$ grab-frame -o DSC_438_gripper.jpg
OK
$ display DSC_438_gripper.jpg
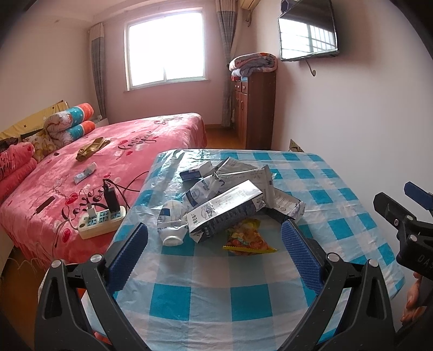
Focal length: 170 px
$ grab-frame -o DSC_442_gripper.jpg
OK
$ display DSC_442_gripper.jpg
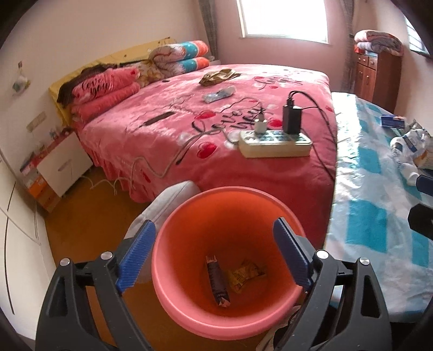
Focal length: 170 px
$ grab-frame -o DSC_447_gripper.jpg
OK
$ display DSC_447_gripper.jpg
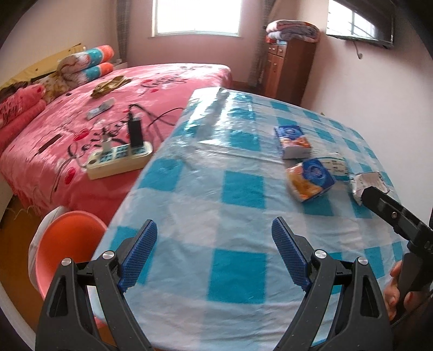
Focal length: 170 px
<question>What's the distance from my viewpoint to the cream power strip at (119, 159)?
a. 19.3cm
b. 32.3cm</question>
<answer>b. 32.3cm</answer>
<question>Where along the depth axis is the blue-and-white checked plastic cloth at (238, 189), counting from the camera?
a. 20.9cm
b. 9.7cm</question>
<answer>a. 20.9cm</answer>
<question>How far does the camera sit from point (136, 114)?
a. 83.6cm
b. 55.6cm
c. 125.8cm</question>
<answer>b. 55.6cm</answer>
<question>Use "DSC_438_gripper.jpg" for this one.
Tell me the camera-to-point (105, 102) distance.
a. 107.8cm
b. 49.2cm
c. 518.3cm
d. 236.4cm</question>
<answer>d. 236.4cm</answer>
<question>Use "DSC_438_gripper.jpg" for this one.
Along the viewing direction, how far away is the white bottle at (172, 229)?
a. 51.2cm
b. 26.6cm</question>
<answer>b. 26.6cm</answer>
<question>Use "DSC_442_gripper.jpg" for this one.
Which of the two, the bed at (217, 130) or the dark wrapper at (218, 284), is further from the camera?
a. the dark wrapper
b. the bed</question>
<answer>b. the bed</answer>
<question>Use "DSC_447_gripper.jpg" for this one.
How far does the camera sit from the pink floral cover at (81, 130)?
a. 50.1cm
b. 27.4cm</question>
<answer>a. 50.1cm</answer>
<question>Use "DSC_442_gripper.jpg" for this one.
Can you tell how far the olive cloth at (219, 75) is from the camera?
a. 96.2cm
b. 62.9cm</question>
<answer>a. 96.2cm</answer>
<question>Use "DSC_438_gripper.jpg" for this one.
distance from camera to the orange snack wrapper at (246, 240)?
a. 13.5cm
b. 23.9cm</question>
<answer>b. 23.9cm</answer>
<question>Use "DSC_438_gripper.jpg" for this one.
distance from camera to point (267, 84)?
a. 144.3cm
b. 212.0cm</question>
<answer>a. 144.3cm</answer>
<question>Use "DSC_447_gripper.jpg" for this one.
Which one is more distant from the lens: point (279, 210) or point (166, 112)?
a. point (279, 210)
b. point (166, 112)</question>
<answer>b. point (166, 112)</answer>
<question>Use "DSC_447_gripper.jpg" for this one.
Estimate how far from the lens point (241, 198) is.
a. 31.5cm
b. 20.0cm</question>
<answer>b. 20.0cm</answer>
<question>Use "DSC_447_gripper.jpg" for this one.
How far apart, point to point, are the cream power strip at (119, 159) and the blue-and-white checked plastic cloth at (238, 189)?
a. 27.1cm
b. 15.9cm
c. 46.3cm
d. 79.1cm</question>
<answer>a. 27.1cm</answer>
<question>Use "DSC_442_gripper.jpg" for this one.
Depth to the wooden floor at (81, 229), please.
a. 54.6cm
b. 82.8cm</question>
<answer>b. 82.8cm</answer>
